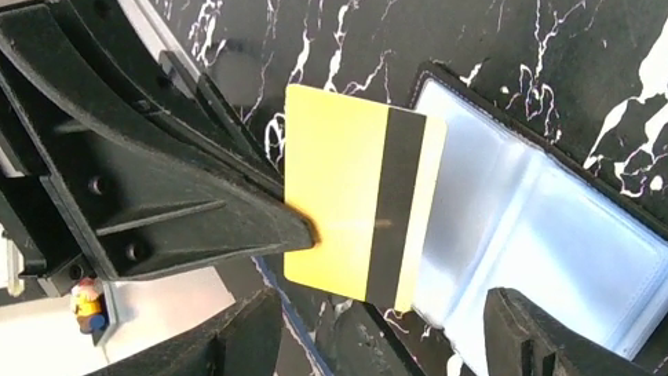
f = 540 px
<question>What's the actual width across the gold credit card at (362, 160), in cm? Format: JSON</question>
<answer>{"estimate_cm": 5}</answer>
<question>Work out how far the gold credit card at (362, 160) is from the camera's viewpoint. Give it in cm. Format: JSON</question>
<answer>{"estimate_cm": 18}</answer>
